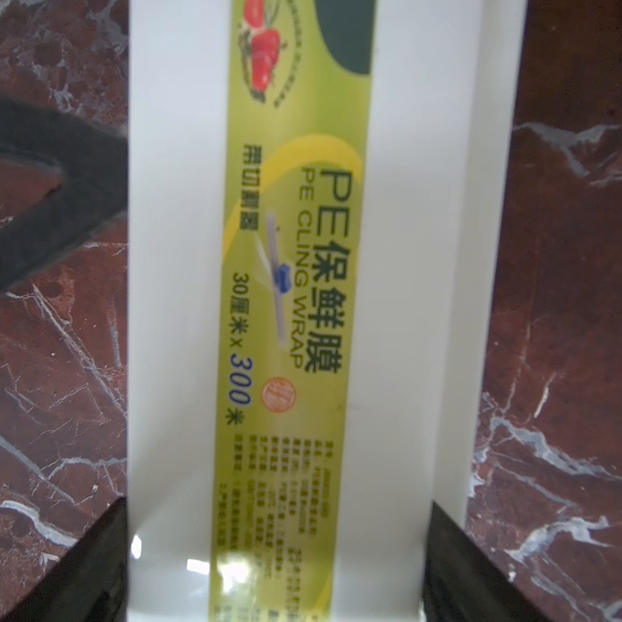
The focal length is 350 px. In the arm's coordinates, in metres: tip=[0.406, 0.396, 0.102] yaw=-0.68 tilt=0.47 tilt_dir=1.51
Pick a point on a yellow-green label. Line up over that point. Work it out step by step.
Yellow-green label: at (300, 44)
Going straight down, the gripper lands at: (273, 512)
Gap right in the image ≈ 0.008 m
Gap up in the image ≈ 0.103 m
Image right, in the arm's axes = (cos(yaw), sin(yaw)) = (cos(-0.68), sin(-0.68)) = (0.778, -0.629)
Image up, in the arm's axes = (-sin(yaw), cos(yaw)) = (0.629, 0.778)
Move = gap right × image right + gap up × image up = 0.008 × (0.778, -0.629) + 0.103 × (0.629, 0.778) = (0.071, 0.075) m
Goal = tip + move = (0.406, 0.396) + (0.071, 0.075) = (0.477, 0.471) m
Length of the move = √(0.071² + 0.075²) = 0.103 m
Lined up to begin with (within 0.02 m)? 0.103 ≥ 0.02, so no
